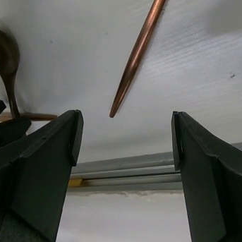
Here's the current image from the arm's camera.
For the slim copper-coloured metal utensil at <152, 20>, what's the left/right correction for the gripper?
Roughly 1.5 centimetres right for the slim copper-coloured metal utensil at <152, 20>.
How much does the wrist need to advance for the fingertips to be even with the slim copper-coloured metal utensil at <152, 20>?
Estimated 6.2 centimetres.
